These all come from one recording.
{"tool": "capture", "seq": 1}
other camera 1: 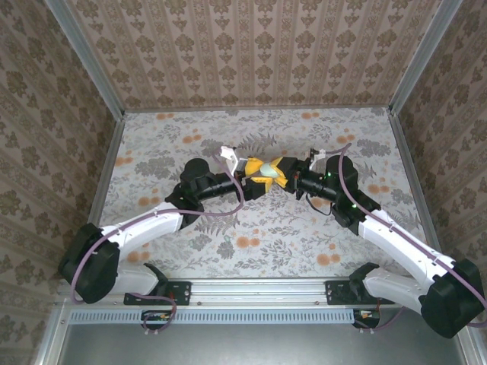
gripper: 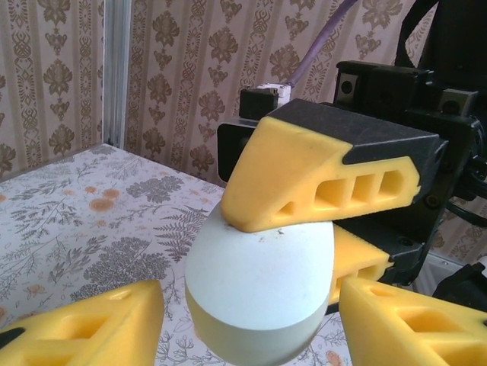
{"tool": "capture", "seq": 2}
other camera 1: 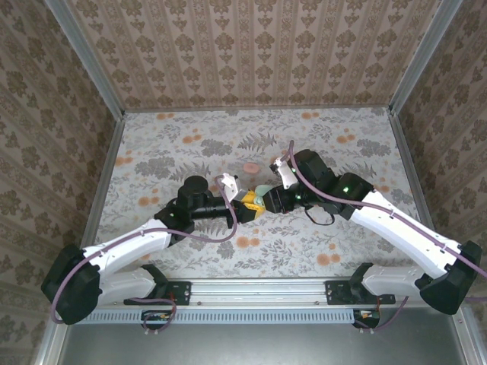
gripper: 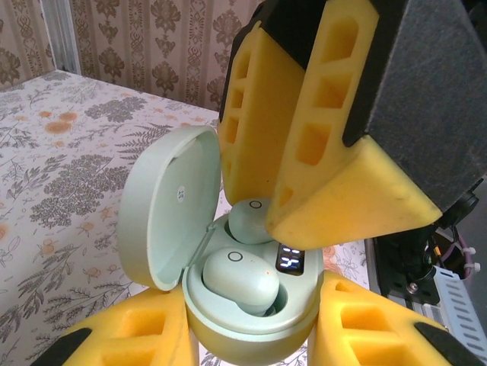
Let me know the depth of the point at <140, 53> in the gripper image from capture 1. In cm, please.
70.3
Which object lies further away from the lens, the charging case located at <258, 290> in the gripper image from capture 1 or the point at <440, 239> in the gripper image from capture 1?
point at <440, 239> in the gripper image from capture 1
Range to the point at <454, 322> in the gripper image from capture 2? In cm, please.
34.3
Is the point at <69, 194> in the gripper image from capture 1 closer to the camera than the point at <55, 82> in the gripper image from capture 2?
yes
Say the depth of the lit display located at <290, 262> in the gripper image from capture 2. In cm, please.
8.7
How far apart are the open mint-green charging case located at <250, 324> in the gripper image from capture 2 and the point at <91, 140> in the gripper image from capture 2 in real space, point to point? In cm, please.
51.6
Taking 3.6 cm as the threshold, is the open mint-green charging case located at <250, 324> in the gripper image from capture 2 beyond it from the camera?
yes
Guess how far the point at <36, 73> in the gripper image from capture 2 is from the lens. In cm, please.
68.0
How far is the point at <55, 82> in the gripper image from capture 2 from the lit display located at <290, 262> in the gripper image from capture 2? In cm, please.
74.2
